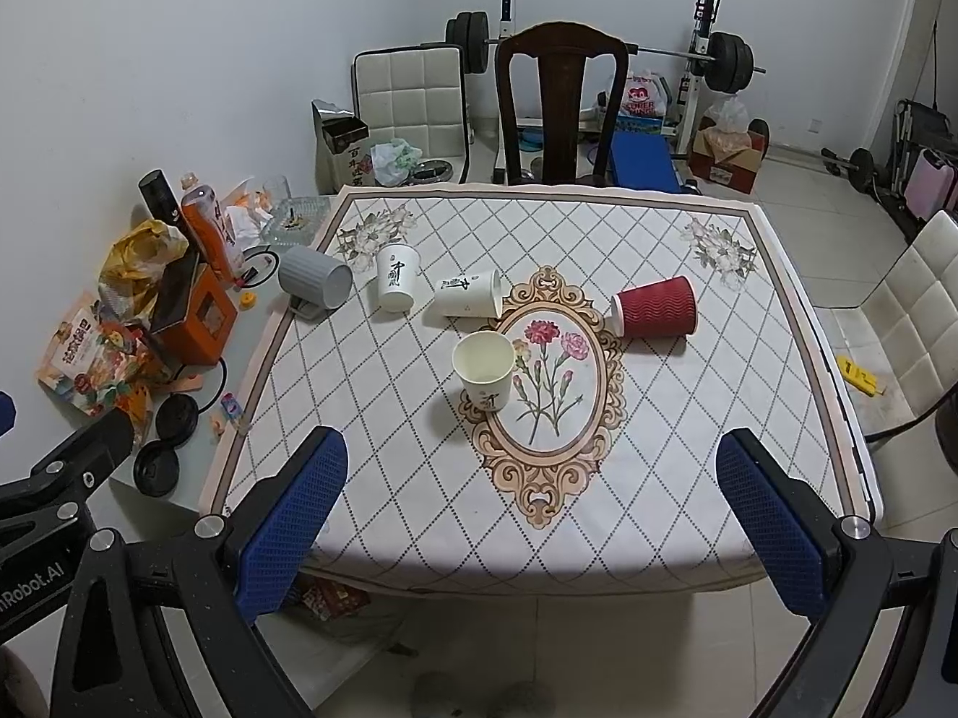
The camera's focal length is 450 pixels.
Suppose someone at the camera is told the red ribbed paper cup @ (660,310) is rightward of the white paper cup @ (483,355). Were they told the truth?
1. no 2. yes
2.
In a copy of this image mirrored top-to-bottom, is the red ribbed paper cup @ (660,310) to the right or left of the white paper cup @ (483,355)?
1. left 2. right
2.
